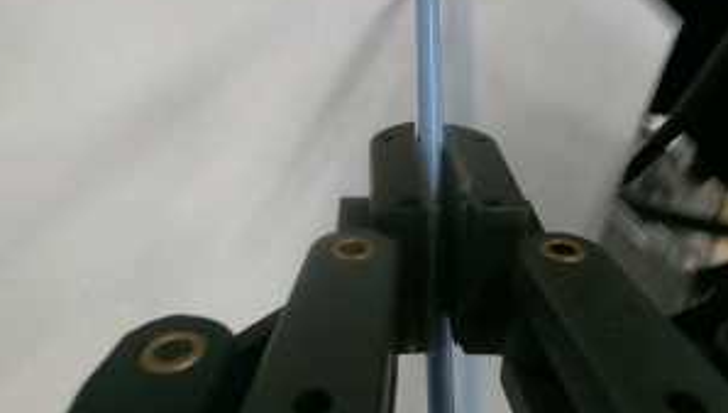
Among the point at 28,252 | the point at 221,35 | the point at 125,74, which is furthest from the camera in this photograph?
the point at 221,35

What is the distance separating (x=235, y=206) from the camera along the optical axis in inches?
7.31

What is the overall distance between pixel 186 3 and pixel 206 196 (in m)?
0.078

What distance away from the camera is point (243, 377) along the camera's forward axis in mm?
67

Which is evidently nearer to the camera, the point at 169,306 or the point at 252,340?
the point at 252,340

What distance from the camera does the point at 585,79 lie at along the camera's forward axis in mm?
312

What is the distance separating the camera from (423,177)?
10.0 cm

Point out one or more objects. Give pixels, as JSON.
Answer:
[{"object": "hanger", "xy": [428, 37]}]

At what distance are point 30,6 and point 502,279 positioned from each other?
17.6 centimetres

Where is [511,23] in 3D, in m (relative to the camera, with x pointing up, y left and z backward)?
(0.104, -0.084, -0.298)

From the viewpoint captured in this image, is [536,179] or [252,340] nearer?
[252,340]

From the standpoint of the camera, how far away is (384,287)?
0.233ft

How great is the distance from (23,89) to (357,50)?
127 millimetres

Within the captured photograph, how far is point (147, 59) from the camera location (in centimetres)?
19.0

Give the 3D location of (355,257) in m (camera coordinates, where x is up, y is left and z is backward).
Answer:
(-0.008, 0.001, -0.078)

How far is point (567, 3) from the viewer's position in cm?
33.3

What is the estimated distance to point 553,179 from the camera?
0.881ft
